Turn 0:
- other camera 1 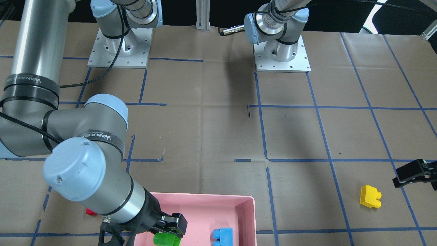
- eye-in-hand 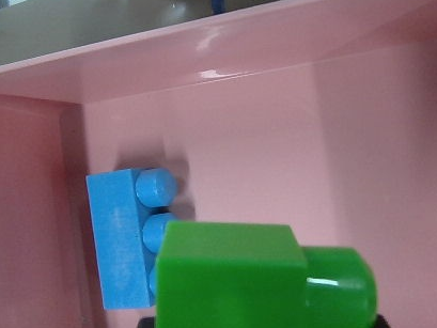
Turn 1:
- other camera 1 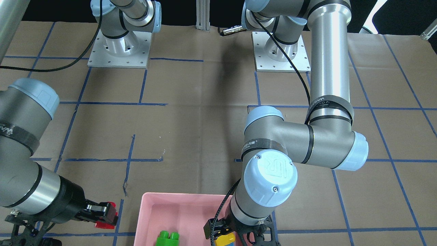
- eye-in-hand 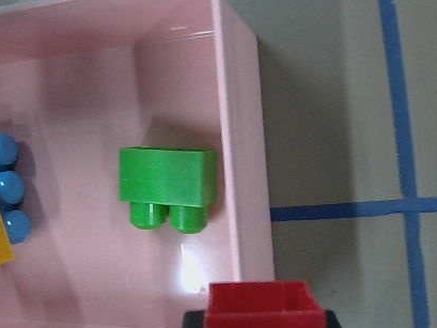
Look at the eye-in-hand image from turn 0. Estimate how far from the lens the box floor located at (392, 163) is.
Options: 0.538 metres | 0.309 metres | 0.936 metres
0.309 metres
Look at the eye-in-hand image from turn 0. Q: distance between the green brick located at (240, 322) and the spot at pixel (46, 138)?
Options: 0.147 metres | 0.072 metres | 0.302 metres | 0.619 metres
0.302 metres
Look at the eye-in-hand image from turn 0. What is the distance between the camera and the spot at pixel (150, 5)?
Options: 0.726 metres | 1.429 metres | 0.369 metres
0.369 metres
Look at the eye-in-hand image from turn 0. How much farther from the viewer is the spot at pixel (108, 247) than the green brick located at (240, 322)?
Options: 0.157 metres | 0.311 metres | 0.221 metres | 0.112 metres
0.221 metres
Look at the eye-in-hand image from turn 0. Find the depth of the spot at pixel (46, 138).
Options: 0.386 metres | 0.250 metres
0.386 metres
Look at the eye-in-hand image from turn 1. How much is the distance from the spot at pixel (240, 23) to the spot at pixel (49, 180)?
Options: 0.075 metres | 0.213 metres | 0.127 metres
0.213 metres
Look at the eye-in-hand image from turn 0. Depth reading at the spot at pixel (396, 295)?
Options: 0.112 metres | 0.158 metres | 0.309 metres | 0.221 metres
0.309 metres
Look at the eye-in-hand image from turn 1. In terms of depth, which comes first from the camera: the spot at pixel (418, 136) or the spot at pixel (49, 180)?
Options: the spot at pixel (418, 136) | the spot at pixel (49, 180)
the spot at pixel (418, 136)
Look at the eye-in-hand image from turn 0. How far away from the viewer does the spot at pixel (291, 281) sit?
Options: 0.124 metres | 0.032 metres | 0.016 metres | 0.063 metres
0.124 metres
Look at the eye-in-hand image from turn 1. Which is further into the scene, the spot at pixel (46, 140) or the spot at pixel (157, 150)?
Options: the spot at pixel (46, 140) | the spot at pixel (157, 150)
the spot at pixel (46, 140)
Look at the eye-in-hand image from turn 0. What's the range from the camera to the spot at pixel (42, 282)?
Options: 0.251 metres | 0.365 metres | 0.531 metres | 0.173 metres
0.365 metres
